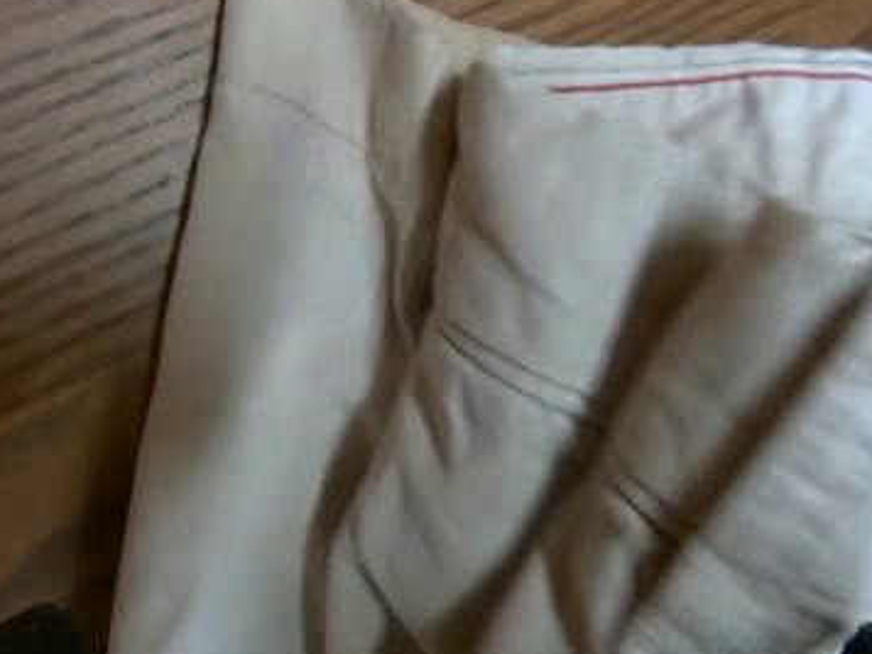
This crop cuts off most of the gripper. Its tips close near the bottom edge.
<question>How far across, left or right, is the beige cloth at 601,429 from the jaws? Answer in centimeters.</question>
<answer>Something like 2.9 cm to the right.</answer>
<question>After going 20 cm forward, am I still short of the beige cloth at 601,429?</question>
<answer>no</answer>
